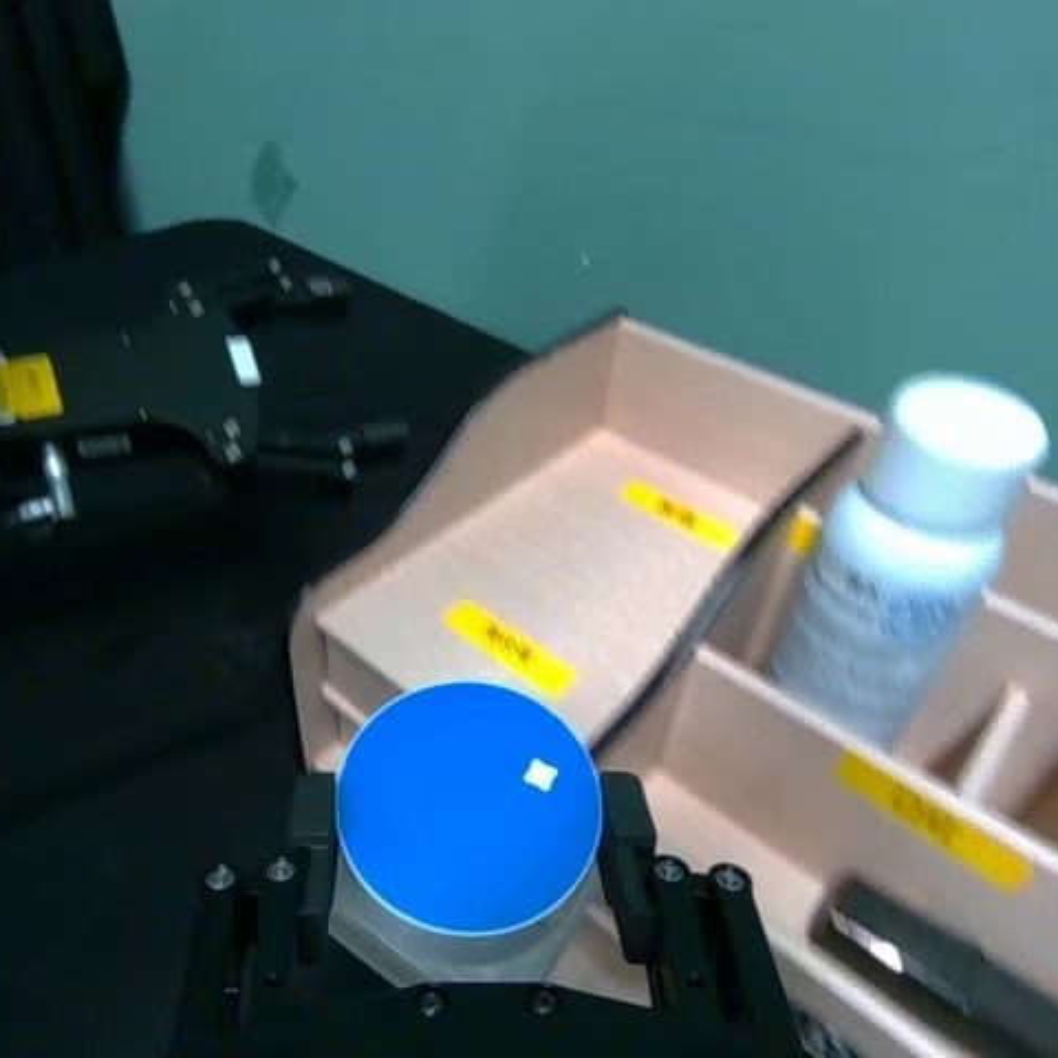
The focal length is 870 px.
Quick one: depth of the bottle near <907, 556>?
0.216 meters.
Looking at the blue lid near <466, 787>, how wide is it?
0.046 meters.
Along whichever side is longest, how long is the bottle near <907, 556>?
0.099 meters.
